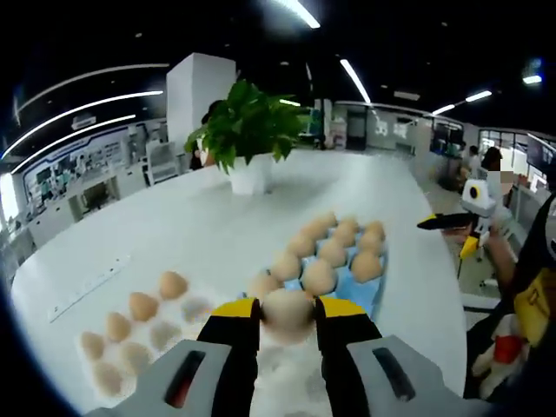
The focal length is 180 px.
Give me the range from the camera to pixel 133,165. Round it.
6 ft
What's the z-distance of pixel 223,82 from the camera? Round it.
9 ft
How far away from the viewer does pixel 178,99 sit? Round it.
8 ft
